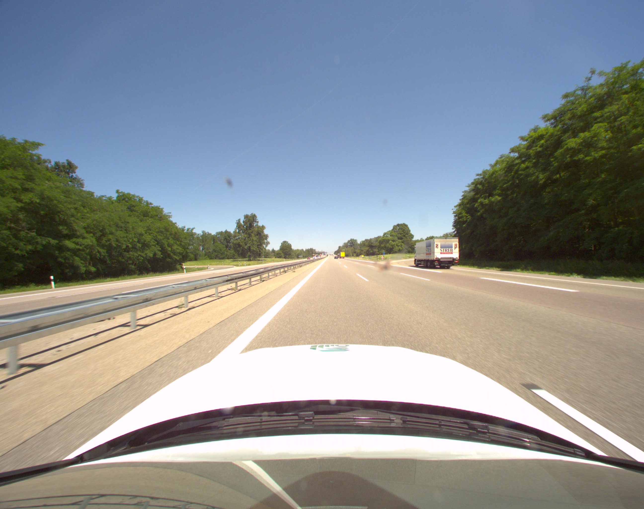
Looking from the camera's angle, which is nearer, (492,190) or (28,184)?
(28,184)

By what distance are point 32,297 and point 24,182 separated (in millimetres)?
15288

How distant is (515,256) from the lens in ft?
96.6

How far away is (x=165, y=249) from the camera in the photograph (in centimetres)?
4437

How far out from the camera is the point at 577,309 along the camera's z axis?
21.7 ft

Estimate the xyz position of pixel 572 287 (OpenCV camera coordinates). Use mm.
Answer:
(11228, 1543, 11012)

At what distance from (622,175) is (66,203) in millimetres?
53039

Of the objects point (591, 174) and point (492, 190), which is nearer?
point (591, 174)

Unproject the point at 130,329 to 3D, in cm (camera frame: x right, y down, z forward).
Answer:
(-435, 168, 536)

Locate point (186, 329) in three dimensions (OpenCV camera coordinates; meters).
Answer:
(-3.04, 1.64, 5.23)

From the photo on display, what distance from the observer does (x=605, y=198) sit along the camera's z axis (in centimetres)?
1745

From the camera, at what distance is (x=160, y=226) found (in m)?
41.2

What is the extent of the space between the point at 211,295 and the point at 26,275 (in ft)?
101

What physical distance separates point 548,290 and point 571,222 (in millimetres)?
17413

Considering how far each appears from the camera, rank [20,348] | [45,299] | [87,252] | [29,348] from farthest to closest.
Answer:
1. [87,252]
2. [45,299]
3. [29,348]
4. [20,348]

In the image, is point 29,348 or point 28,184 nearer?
point 29,348

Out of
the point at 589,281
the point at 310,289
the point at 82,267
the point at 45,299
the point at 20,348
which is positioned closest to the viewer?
the point at 20,348

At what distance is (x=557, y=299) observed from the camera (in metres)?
8.11

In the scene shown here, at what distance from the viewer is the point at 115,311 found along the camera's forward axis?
4.51m

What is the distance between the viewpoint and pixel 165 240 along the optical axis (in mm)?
43342

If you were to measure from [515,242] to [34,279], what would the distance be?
176ft

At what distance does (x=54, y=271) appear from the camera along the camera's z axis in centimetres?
2540

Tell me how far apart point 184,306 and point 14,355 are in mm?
4192
